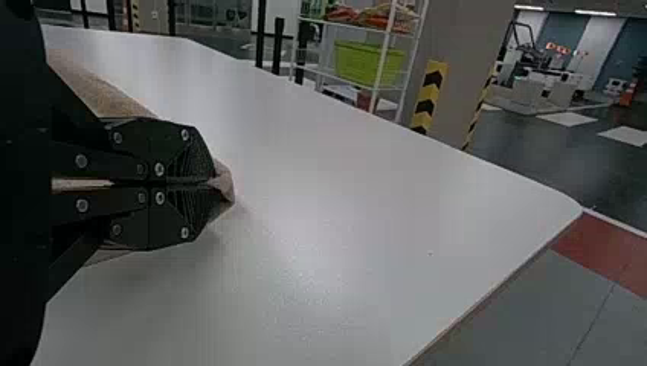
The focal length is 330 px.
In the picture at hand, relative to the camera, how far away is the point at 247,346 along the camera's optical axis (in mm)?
144

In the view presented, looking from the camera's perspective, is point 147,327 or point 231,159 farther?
point 231,159

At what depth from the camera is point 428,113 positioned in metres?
2.316

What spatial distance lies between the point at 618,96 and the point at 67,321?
10.155m

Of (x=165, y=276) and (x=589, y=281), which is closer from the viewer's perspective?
(x=165, y=276)

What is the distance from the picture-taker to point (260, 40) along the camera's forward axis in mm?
2328

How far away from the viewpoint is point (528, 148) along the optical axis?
12.396ft

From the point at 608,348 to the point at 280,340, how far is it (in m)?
1.623

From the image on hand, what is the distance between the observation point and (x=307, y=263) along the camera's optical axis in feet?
0.652

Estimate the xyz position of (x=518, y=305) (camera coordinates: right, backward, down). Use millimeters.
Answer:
(788, -1366, 517)

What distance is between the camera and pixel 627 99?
24.280ft

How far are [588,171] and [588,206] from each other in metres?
1.089

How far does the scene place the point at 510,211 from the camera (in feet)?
0.996

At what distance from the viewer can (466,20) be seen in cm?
215.4

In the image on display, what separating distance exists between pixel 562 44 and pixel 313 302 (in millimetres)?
10108

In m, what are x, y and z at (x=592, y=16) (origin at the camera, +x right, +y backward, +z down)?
(5.965, -7.421, -3.744)

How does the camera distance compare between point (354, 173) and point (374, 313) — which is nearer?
point (374, 313)

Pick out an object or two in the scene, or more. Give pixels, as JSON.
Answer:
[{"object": "towel", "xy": [225, 182]}]
